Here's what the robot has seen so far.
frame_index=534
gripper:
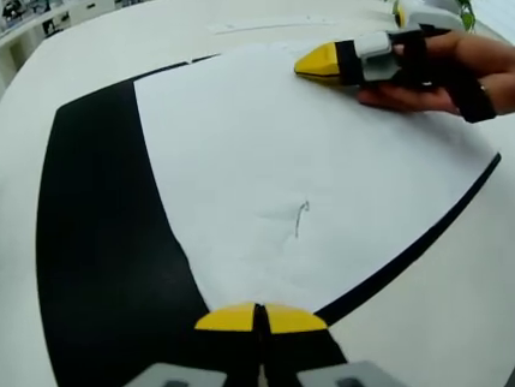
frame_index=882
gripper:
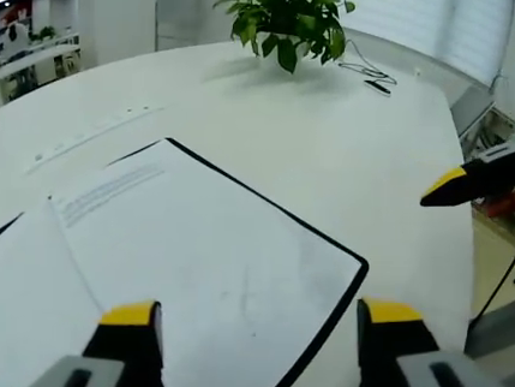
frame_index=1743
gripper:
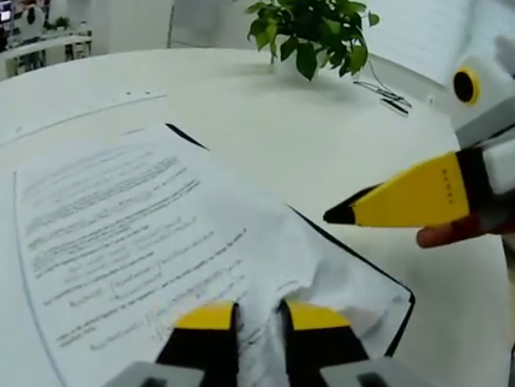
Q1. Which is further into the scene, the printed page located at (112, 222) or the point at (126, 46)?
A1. The point at (126, 46)

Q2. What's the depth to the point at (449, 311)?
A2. Around 14.3cm

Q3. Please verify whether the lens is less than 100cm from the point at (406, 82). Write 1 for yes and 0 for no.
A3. 0

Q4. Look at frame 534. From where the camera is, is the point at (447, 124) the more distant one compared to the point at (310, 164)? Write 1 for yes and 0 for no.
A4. 1

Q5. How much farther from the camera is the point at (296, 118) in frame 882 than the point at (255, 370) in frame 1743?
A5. 36.2cm

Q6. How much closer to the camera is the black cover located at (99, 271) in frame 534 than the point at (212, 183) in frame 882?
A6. 14.9cm

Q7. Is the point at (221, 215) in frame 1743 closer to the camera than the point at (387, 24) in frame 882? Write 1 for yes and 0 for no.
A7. 1

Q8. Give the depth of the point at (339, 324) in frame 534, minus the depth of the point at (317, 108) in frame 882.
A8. -39.6cm

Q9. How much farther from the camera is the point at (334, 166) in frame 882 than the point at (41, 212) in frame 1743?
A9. 21.2cm

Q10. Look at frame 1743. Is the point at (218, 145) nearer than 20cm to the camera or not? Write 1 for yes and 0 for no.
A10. 0

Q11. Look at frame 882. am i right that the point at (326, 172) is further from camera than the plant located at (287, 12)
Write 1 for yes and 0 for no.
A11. 0

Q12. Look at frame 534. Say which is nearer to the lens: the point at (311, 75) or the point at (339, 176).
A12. The point at (339, 176)

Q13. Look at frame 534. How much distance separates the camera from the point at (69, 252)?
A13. Around 13.3cm

